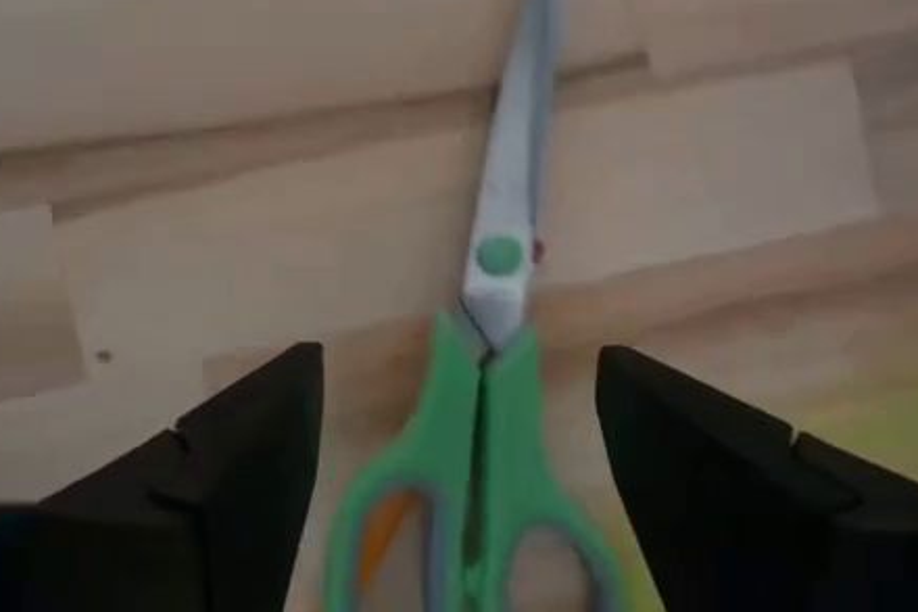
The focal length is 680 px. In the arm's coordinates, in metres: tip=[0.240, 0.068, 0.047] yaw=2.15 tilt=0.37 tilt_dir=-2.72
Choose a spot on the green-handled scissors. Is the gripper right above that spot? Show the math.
Green-handled scissors: pixel (470, 462)
Going straight down, the gripper lands at: (438, 347)
Gap right in the image ≈ 0.007 m
Gap up in the image ≈ -0.027 m
Image right, in the arm's axes = (cos(yaw), sin(yaw)) = (cos(2.15), sin(2.15)) = (-0.547, 0.837)
Image up, in the arm's axes = (-sin(yaw), cos(yaw)) = (-0.837, -0.547)
Move = gap right × image right + gap up × image up = 0.007 × (-0.547, 0.837) + (-0.027) × (-0.837, -0.547) = (0.019, 0.021) m
Goal = tip + move = (0.240, 0.068) + (0.019, 0.021) = (0.259, 0.089) m
Distance to move = √(0.019² + 0.021²) = 0.028 m
Lined up (within 0.02 m)? 0.028 ≥ 0.02, so no
